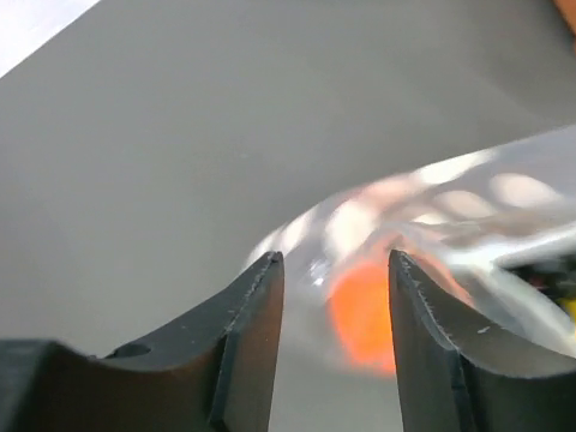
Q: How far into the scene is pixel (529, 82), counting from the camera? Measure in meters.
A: ~0.404 m
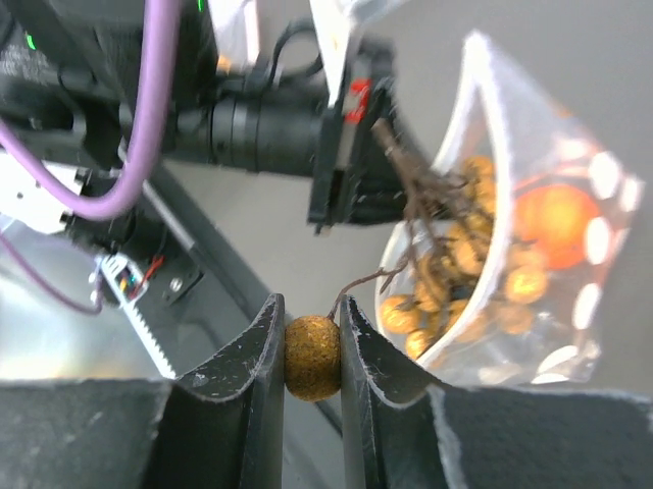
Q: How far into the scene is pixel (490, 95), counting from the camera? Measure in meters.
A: ~0.221 m
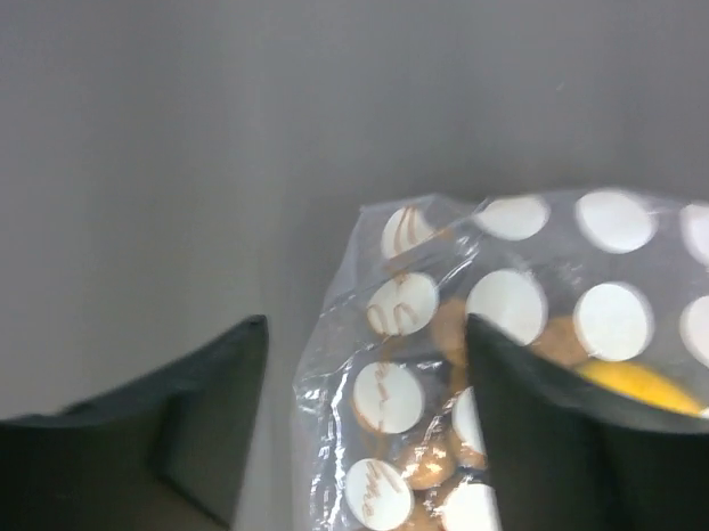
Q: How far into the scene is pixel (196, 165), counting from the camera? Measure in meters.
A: ~0.261 m
